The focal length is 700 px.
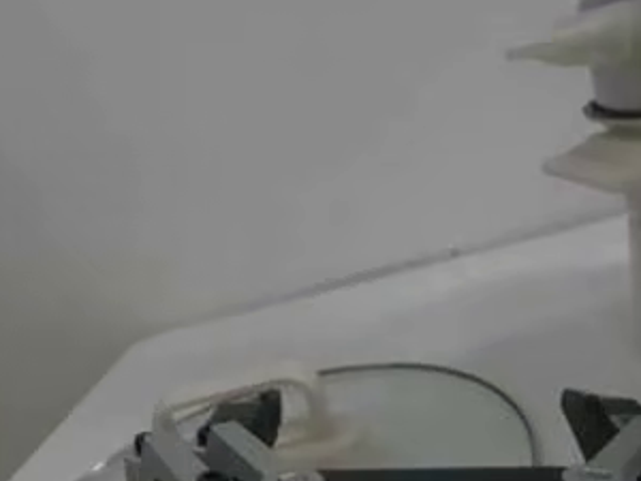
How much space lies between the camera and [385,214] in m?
0.718

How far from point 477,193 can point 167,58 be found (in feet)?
1.096

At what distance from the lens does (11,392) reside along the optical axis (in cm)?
79.3

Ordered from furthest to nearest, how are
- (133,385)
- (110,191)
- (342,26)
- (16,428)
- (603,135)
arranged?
(16,428)
(110,191)
(342,26)
(133,385)
(603,135)

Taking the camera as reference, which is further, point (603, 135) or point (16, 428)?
point (16, 428)

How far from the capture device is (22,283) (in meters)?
0.763

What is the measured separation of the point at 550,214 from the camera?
70.5 cm

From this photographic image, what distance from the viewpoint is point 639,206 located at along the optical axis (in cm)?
32.3

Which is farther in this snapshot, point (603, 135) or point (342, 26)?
point (342, 26)

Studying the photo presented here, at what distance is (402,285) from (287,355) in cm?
14.7

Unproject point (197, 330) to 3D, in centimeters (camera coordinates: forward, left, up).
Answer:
(72.9, 12.3, -9.1)

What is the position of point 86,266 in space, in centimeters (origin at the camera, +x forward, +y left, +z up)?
(75.4, 24.0, -2.6)

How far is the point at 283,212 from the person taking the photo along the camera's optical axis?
0.726 m

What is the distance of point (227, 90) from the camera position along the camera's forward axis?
702 mm

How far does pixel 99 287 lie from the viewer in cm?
75.8

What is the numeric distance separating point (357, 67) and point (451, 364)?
0.336 m

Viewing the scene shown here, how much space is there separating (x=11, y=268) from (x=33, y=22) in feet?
0.819

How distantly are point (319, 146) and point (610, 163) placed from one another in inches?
17.07

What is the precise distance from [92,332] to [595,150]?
598 mm

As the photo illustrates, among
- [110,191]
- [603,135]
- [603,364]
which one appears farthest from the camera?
[110,191]

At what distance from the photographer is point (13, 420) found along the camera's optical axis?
0.801 meters

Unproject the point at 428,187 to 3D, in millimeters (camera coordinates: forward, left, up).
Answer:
(709, -111, 54)

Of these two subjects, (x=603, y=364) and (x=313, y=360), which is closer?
(x=603, y=364)
